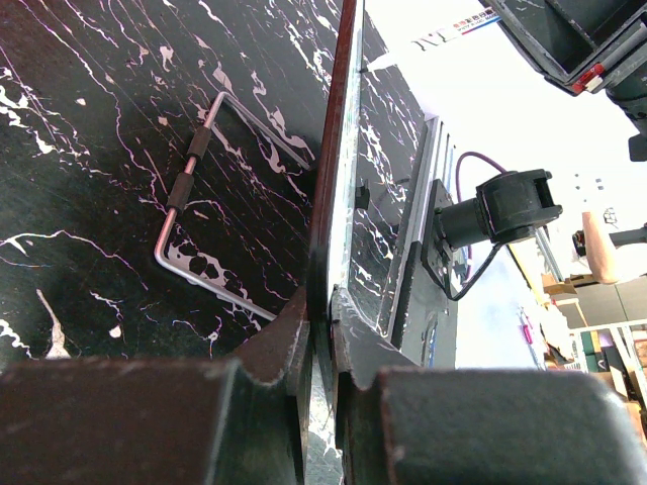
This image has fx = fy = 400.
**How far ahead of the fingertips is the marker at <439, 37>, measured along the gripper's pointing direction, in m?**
In the gripper's forward direction, the gap from the tips to the marker at <439, 37> measures 0.196 m.

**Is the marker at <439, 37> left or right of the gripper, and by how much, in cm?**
With respect to the gripper tips, the lateral displacement of the marker at <439, 37> is 7.8 cm to the right.

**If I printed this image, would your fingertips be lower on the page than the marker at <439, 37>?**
Yes.

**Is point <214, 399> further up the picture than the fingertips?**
No.

